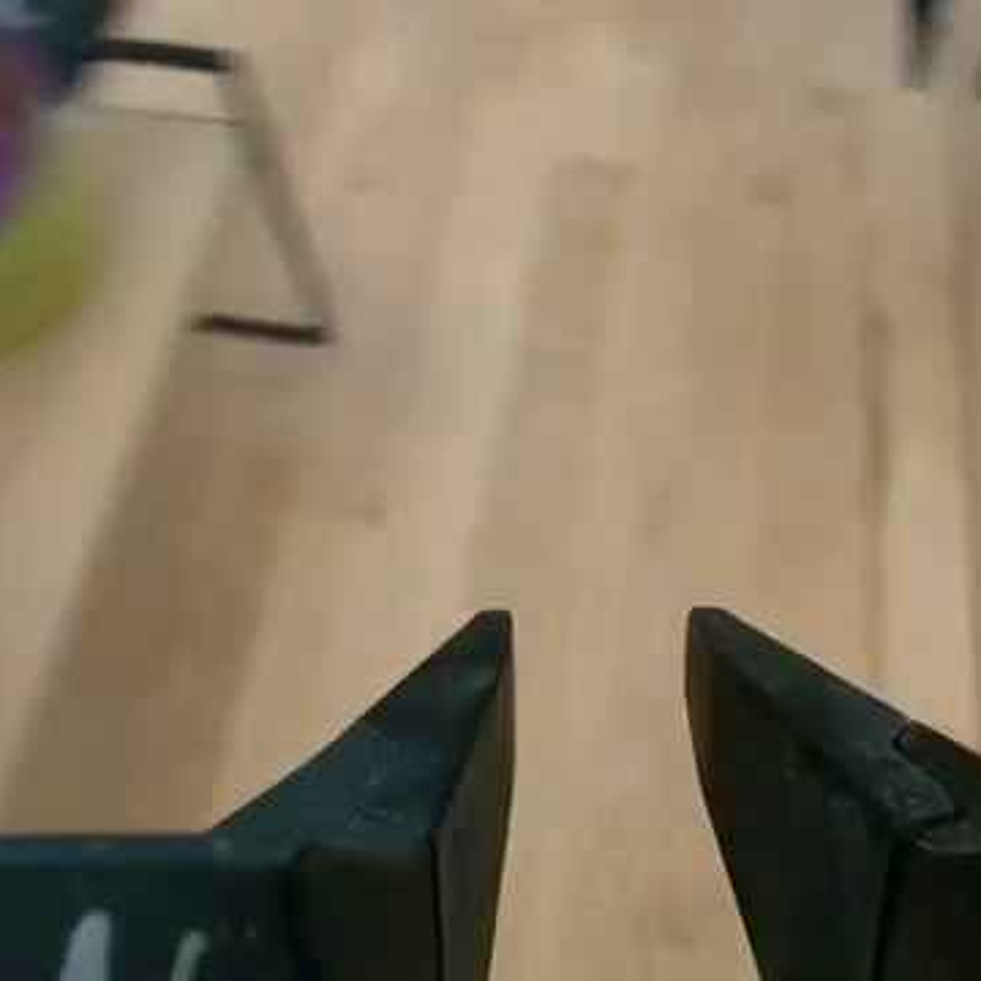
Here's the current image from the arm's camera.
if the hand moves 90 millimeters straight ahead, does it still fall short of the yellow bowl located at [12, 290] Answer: Yes.
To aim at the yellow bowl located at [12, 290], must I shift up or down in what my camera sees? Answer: Up.
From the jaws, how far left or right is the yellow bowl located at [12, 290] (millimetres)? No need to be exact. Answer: 174 millimeters to the left.
